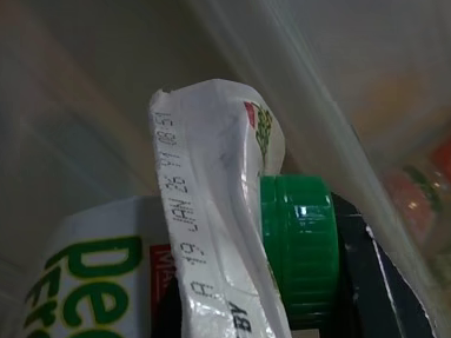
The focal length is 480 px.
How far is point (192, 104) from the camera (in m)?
0.093
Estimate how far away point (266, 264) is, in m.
0.075
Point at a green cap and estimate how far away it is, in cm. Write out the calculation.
Position in the image: (299, 231)
Opposite edges: (295, 175), (307, 327)
Size in the image = √((307 - 295)² + (327 - 175)²) = 152 px
Real size ≈ 2.6 cm
Depth = focal length × real size / size in the image = 480 × 2.6 / 152 = 8.2 cm
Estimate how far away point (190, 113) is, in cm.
9.0
